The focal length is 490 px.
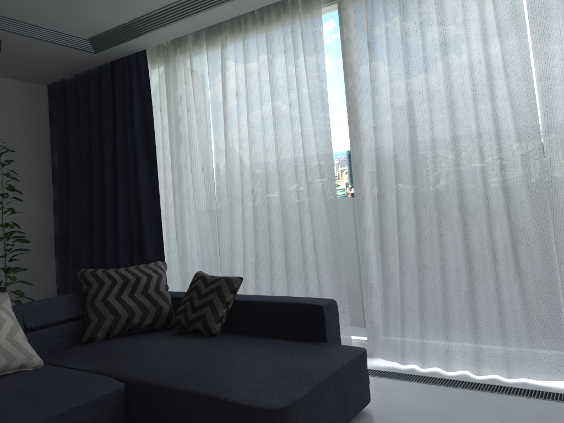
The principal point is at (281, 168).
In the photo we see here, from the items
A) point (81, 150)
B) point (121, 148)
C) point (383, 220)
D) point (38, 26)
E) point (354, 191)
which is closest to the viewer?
point (383, 220)

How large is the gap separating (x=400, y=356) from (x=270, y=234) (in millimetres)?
1236

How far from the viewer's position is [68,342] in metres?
2.96

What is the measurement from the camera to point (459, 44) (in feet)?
9.63

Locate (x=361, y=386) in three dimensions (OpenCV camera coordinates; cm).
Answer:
(39, 107, 239)

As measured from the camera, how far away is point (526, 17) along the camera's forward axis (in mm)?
2898

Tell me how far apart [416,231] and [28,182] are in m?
3.94

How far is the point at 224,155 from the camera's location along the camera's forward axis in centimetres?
399

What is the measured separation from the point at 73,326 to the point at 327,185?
1867 millimetres

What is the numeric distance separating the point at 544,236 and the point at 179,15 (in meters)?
2.86

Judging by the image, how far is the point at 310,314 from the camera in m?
2.72

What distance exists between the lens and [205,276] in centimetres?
314

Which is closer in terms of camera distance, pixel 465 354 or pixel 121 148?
pixel 465 354

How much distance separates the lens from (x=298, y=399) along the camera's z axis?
1.93 m

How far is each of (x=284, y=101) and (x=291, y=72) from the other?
0.71 ft

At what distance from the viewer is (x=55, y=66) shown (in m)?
4.65

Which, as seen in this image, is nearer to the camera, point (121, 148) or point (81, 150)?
point (121, 148)

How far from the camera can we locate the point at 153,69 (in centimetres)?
443

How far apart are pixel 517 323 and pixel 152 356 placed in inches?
78.4

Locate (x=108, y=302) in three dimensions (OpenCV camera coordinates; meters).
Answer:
(-1.09, 0.84, 3.06)

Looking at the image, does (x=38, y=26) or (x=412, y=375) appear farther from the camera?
(x=38, y=26)

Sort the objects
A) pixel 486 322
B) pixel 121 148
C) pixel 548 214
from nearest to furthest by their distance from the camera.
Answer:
pixel 548 214
pixel 486 322
pixel 121 148

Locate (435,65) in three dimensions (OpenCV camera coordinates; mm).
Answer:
(953, -636, 3010)
